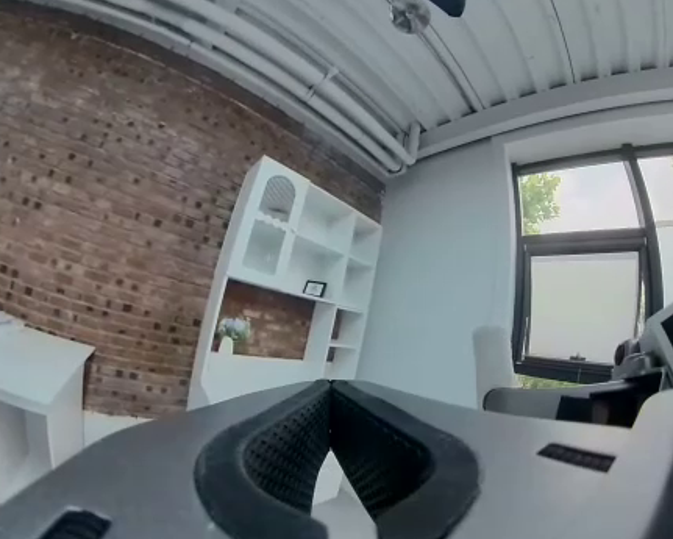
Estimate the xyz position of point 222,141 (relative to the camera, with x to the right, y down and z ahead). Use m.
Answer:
(-0.690, -0.782, 1.228)

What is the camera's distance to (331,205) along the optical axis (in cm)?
149.6

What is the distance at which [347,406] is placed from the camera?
97mm

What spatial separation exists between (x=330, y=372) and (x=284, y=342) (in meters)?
0.42

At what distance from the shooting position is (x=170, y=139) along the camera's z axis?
1027mm

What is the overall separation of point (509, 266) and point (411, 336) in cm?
80.4

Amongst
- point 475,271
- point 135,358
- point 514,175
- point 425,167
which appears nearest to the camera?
point 135,358

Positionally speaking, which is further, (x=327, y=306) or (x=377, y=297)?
(x=377, y=297)

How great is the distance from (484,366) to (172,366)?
1.41m

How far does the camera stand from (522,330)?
1316mm

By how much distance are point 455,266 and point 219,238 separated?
60.02 inches

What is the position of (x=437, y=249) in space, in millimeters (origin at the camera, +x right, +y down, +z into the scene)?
(748, -147, 1658)

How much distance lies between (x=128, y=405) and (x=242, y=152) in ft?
5.27

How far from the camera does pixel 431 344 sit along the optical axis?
150.3 centimetres

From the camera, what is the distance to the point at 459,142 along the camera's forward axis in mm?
1645

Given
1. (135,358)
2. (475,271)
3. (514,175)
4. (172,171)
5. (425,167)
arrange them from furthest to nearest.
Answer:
(425,167) > (514,175) > (475,271) > (172,171) > (135,358)

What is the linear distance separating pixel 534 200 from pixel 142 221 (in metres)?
2.58

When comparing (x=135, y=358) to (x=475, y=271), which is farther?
(x=475, y=271)

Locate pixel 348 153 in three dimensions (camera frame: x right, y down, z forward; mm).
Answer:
(115, -1010, 1919)

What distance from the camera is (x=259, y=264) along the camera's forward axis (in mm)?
1130

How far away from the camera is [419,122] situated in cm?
180.1

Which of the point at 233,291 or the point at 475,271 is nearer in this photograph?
the point at 233,291

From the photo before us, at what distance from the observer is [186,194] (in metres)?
1.11
